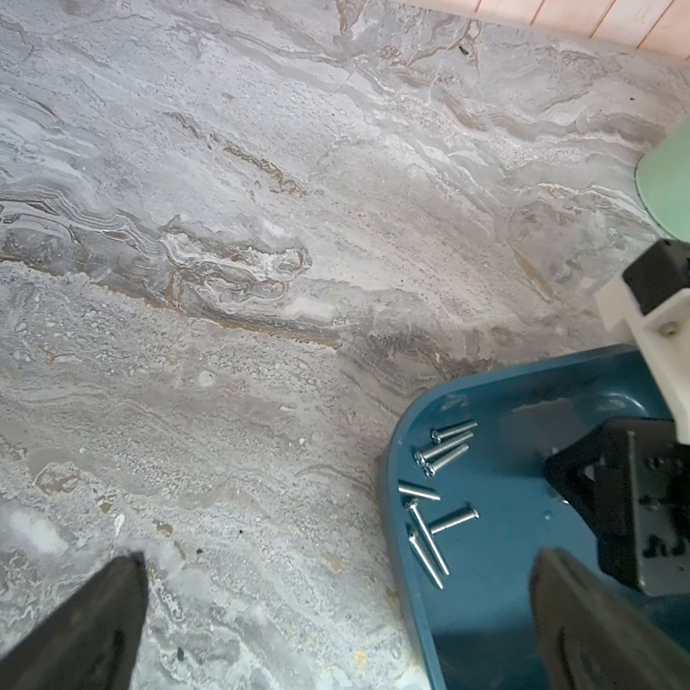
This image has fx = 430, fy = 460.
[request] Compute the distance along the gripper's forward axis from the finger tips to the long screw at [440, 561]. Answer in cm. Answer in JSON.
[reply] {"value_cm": 10.2}
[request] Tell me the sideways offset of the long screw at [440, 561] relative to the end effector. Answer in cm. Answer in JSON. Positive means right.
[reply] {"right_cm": 5.9}
